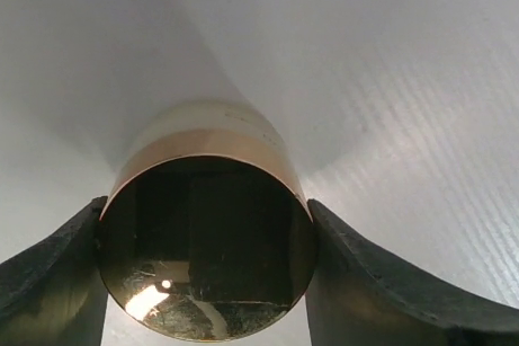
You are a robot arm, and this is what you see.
Width-wise, the round tan grey-capped bottle at (x=207, y=236) comes in at 5.2 centimetres.
In camera coordinates, the round tan grey-capped bottle at (x=207, y=236) has a depth of 11.9 centimetres.
